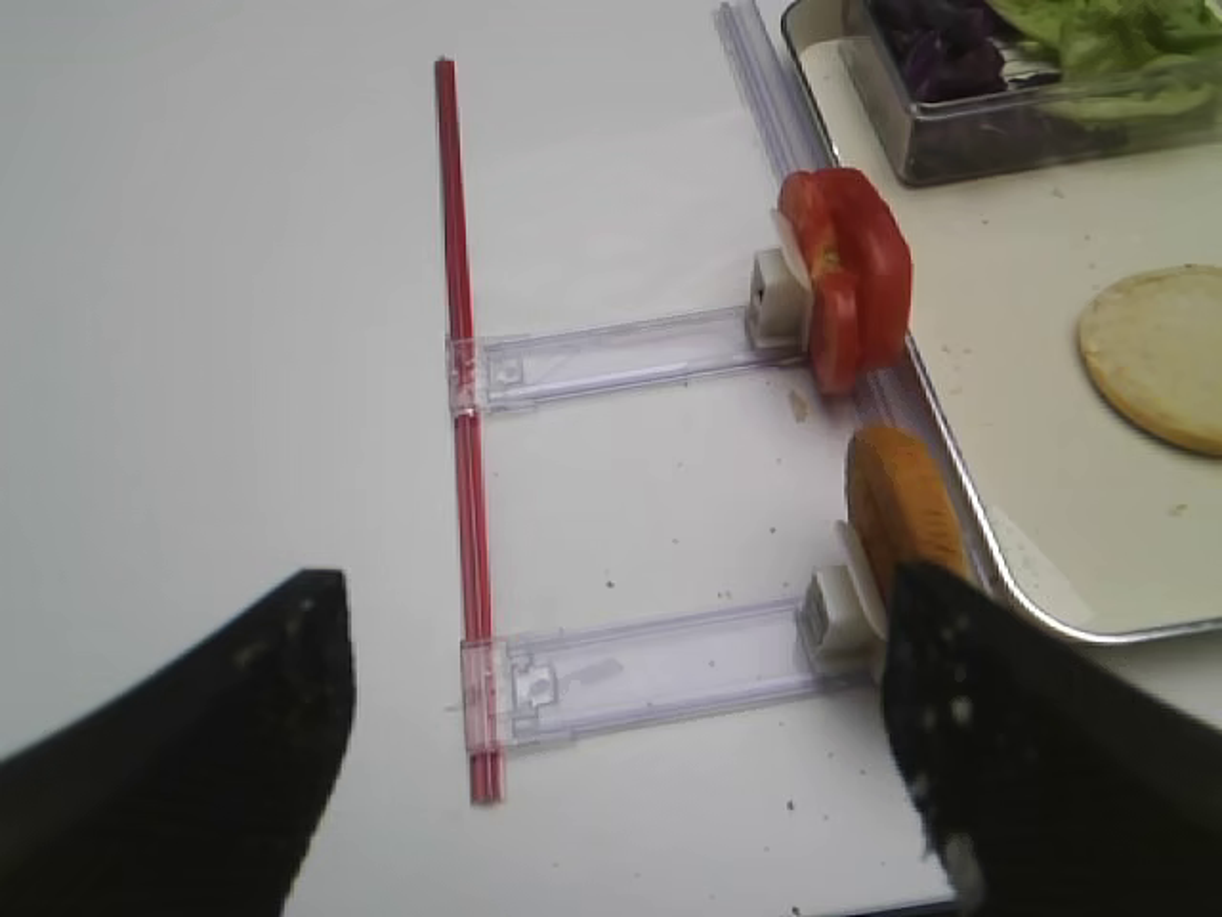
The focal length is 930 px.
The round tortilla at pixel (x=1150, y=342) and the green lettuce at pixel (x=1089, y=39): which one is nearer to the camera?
The round tortilla

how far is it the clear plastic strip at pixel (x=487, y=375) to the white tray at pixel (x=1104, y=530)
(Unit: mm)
About 250 mm

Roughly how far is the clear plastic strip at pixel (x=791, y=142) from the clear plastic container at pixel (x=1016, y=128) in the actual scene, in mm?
About 104 mm

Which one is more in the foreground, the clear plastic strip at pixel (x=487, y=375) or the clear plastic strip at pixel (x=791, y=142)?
The clear plastic strip at pixel (x=487, y=375)

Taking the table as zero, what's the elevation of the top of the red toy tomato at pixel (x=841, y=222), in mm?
About 72 mm

